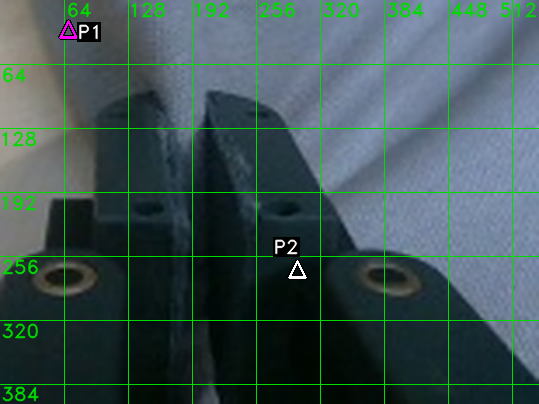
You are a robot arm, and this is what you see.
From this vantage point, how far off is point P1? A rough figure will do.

Around 11 cm.

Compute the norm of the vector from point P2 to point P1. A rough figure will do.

Around 5 cm.

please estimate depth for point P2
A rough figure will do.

Around 8 cm.

